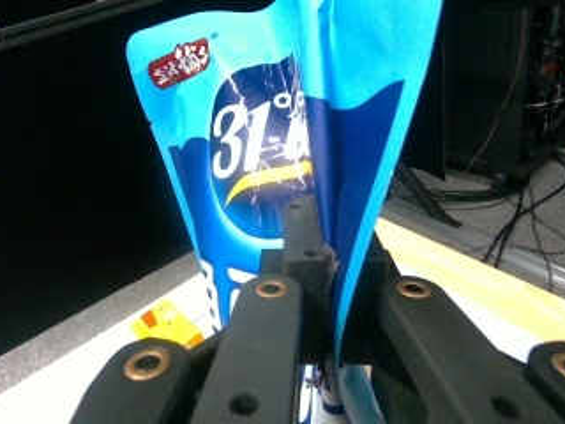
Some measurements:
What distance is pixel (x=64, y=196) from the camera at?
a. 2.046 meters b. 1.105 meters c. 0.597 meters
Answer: b.
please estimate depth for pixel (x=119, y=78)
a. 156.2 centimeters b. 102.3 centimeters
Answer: b.
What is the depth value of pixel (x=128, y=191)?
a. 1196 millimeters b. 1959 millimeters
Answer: a.
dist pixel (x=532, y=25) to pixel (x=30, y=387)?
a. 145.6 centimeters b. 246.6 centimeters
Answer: a.
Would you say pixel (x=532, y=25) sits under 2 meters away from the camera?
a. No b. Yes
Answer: b.
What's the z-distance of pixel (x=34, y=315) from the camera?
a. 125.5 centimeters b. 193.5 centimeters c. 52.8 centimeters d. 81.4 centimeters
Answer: a.
